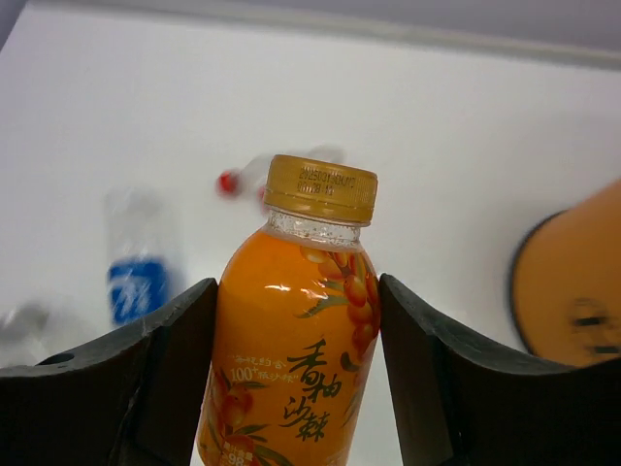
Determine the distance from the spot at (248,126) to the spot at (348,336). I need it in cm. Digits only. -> 44.2
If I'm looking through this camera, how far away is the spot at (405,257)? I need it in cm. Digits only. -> 45.3
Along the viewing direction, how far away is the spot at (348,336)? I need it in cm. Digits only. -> 12.5
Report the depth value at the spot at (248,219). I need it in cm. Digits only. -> 48.1
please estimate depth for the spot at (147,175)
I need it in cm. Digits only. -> 50.8
